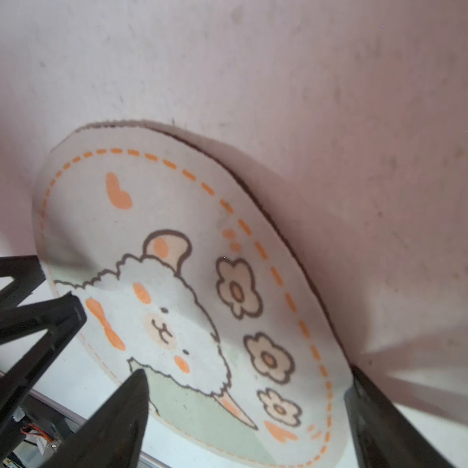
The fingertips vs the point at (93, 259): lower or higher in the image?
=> The fingertips are lower in the image.
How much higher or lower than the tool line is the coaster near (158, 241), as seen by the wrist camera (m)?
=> Offset is 0.038 metres up.
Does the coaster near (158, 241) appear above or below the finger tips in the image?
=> In the image, the coaster near (158, 241) is above the finger tips.
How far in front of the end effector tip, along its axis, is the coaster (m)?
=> About 0.031 metres, forward only.
